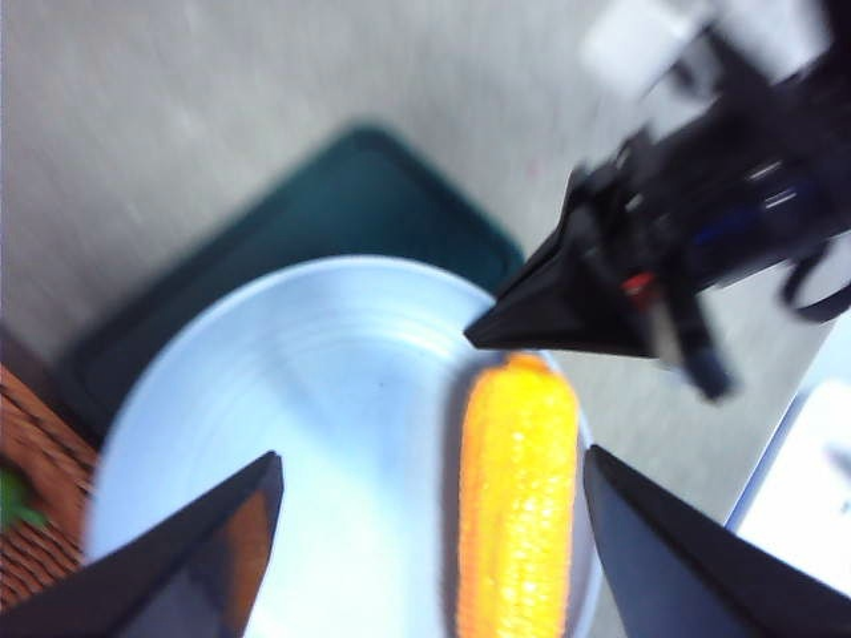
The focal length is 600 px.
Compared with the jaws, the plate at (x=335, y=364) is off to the left.
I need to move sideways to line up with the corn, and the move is 1.4 in to the right.
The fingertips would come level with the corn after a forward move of 4.5 in.
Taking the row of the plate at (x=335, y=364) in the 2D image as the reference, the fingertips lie below it.
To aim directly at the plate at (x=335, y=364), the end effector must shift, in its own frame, down.
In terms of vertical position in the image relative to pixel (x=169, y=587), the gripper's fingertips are further up.
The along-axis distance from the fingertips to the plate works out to 5.9 in.
